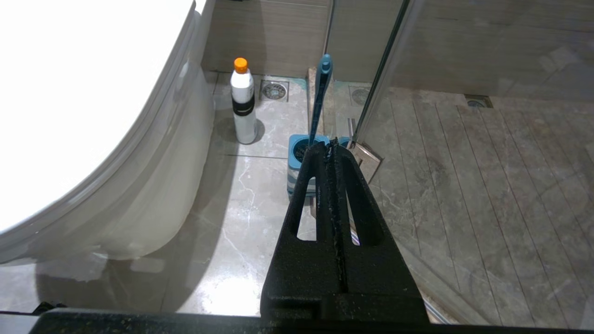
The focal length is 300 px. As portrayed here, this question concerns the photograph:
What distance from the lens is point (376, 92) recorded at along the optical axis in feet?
1.415

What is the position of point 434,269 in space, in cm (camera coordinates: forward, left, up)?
(70.7, -31.7, -24.2)

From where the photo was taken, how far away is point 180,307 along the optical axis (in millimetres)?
664

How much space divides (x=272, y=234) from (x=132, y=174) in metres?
0.413

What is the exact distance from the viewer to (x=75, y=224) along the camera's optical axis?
14.93 inches

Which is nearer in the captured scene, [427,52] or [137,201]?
[427,52]

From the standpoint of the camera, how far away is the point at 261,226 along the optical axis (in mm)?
779

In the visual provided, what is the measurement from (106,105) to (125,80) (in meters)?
0.048

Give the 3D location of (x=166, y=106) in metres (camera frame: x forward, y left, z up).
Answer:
(0.464, 0.210, 0.095)

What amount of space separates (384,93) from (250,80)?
1.374ft

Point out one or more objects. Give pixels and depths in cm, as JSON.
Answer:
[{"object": "white bottle", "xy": [243, 107], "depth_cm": 78.5}]

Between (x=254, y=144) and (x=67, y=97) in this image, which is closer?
(x=67, y=97)

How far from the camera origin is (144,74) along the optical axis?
1.400ft

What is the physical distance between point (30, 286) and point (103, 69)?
1.945 feet

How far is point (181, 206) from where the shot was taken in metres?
0.739

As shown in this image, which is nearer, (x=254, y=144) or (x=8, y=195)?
(x=8, y=195)

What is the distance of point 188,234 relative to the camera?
75.5 centimetres

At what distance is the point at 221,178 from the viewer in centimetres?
84.3
